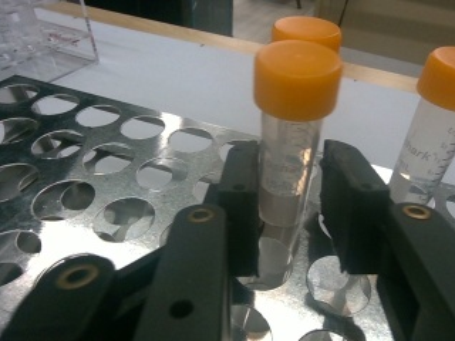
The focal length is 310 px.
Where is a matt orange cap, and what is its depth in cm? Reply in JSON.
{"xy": [309, 29], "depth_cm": 9.0}
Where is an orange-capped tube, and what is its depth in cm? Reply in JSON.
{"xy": [296, 64], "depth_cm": 6.1}
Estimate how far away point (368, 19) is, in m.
1.336
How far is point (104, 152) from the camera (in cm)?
12.7
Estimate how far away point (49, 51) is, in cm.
30.7
